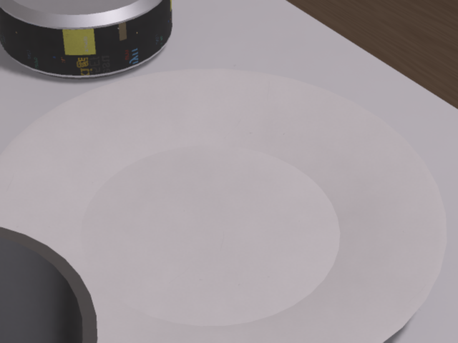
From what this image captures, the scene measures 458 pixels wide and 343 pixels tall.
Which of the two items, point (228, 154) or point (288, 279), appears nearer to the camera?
point (288, 279)

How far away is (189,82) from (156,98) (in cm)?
1.7

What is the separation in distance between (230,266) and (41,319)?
13.5 cm

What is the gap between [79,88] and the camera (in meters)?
0.444

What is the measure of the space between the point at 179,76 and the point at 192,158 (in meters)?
0.044

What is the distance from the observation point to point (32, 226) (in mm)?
358

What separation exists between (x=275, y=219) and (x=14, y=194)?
0.101 m

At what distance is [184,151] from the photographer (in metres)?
0.404

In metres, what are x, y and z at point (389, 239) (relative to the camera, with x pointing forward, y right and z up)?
(0.355, 0.060, -0.025)

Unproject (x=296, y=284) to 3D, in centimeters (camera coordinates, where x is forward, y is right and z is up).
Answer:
(34.8, 2.5, -4.1)

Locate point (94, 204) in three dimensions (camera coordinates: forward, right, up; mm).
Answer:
(378, -53, -13)

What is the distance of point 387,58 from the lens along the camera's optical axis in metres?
2.007

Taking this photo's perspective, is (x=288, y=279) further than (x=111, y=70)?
No

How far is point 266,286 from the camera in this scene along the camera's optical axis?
0.346 metres

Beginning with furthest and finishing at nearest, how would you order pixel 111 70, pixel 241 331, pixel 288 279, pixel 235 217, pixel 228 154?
pixel 111 70
pixel 228 154
pixel 235 217
pixel 288 279
pixel 241 331

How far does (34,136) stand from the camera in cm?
39.0

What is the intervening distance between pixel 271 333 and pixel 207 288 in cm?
3.4

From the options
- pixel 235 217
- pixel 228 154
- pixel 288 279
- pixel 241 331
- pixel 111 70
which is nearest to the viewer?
pixel 241 331

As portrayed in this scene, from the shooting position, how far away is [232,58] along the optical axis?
46.5cm

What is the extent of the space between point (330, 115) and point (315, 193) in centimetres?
4.0

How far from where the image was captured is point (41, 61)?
0.442m

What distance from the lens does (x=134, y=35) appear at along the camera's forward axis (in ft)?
1.443
